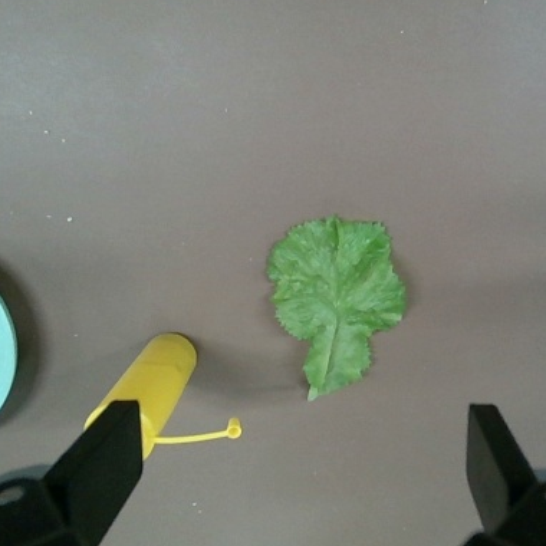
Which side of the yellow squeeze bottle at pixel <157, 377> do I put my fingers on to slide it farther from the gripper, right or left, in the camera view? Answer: right
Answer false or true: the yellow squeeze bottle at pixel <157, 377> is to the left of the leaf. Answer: true
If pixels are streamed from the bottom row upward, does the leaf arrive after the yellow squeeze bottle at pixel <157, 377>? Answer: yes
